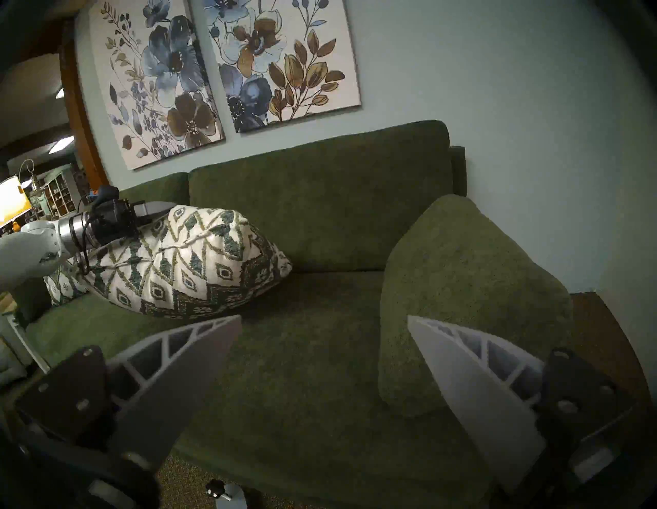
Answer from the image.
### what is distance of the spot at pixel (255, 333) to the camera
Roughly is fine.
Close to 63 cm.

### Given the spot at pixel (372, 456) and the spot at pixel (486, 170), return the one closer to the camera.
That's the spot at pixel (372, 456).

### i need the depth for the spot at pixel (516, 303)
Roughly is fine.
Around 26 cm.

### depth from camera for the spot at pixel (84, 312)
Roughly is fine.
Its depth is about 91 cm.

### depth of the spot at pixel (262, 176)
Roughly is fine.
Roughly 88 cm.

